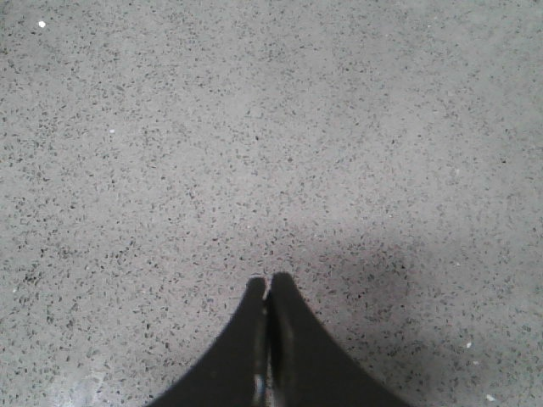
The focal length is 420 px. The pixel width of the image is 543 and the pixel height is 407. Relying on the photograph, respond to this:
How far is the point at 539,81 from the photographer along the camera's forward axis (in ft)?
1.05

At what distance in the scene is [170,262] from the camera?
0.25m

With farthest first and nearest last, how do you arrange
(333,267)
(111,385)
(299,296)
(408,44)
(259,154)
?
1. (408,44)
2. (259,154)
3. (333,267)
4. (111,385)
5. (299,296)

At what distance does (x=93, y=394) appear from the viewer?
218mm

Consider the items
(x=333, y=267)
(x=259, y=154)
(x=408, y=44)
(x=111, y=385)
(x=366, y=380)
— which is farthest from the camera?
(x=408, y=44)

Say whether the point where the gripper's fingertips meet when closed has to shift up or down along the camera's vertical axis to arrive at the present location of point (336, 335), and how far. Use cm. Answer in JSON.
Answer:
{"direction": "down", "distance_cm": 4.9}

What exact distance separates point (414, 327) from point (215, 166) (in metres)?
0.16

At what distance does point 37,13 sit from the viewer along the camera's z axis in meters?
0.31

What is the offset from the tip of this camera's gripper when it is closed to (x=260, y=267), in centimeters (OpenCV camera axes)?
(-0.8, 1.2, 13.3)

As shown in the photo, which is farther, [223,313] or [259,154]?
[259,154]

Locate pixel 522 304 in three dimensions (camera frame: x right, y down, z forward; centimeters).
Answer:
(15.3, 6.7, 25.4)

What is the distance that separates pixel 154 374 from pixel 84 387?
3.6 centimetres

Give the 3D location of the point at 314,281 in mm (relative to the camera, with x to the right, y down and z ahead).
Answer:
(27, 53, 249)

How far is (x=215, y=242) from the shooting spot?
0.831 ft

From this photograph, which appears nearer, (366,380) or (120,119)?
(366,380)

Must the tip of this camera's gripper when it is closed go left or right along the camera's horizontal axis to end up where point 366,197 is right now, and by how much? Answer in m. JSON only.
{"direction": "right", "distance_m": 0.061}

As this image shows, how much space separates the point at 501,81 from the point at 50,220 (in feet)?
1.07

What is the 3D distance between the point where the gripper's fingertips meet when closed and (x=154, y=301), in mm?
142

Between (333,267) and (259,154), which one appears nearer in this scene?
(333,267)

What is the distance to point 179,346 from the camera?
23.0 cm

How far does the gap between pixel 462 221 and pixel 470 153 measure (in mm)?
52

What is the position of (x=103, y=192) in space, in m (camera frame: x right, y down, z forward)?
(-0.103, -0.001, 0.260)

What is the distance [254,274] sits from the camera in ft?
0.81

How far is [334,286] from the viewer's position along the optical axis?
0.25m

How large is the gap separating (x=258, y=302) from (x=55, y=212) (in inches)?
7.89

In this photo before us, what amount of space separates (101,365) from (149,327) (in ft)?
0.10

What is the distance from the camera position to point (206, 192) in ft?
0.87
